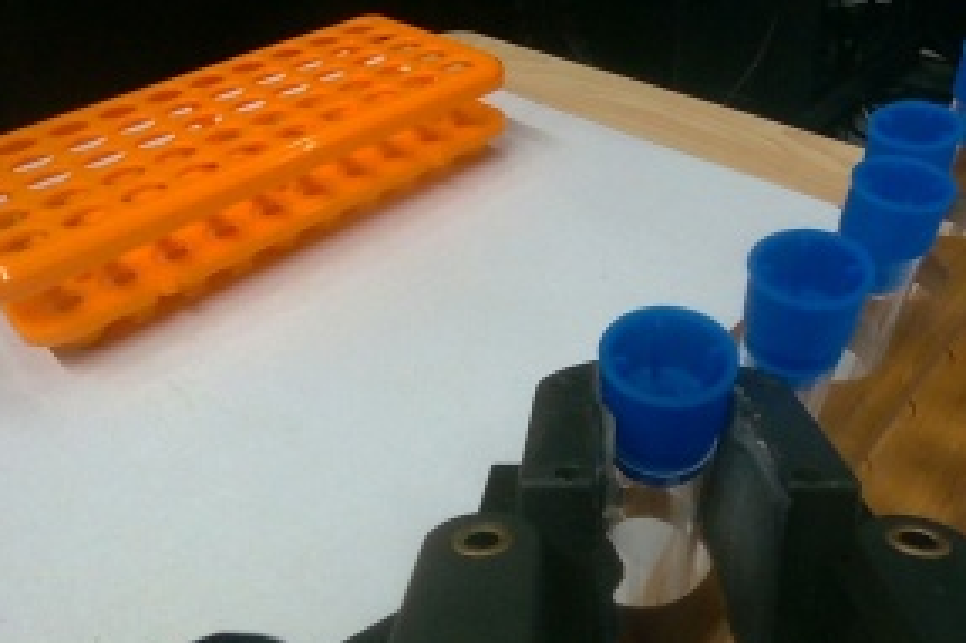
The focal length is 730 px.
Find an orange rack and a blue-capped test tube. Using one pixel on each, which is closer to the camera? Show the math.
Orange rack: at (126, 200), depth ≈ 28.8 cm
Blue-capped test tube: at (668, 348), depth ≈ 8.4 cm
Compare the depths: 8.4 < 28.8
Closer: blue-capped test tube
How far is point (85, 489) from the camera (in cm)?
24.1
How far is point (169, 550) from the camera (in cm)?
22.2
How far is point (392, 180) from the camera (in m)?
0.345
